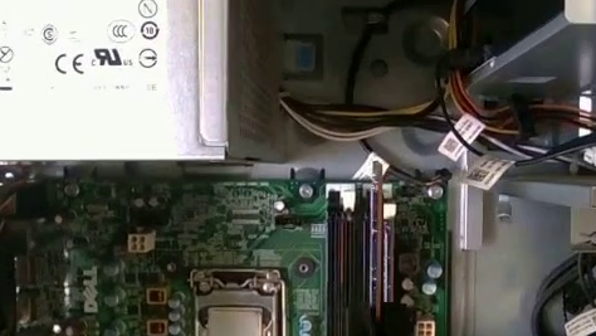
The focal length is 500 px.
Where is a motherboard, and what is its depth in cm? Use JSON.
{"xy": [166, 281], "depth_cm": 28.1}
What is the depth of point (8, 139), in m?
0.136
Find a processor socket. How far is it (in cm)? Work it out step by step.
Position in the image: (239, 301)
Edge pixels: (197, 323), (284, 317)
Apparent span = sqrt((284 - 197)**2 + (323 - 317)**2) = 87 px
Real span ~ 4.9 cm
Distance = focal length * real span / apparent span = 500 * 4.9 / 87 = 28.2 cm
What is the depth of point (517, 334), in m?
0.301
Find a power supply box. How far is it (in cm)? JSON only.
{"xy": [107, 18], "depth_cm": 13.4}
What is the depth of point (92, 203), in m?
0.279
